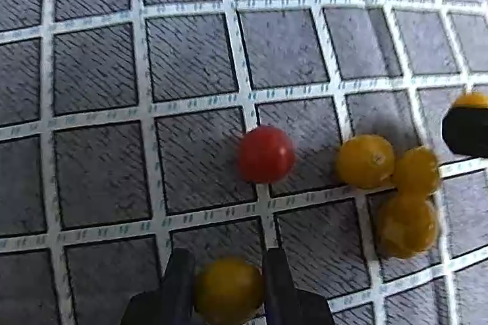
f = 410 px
Direction check: does moving the small round red tomato located at [266, 150] to the yellow fruit located at [365, 159] mean going left or right in the image?
Answer:
right
Is the small round red tomato located at [266, 150] wider than 0.04 metres in width?
Answer:
no
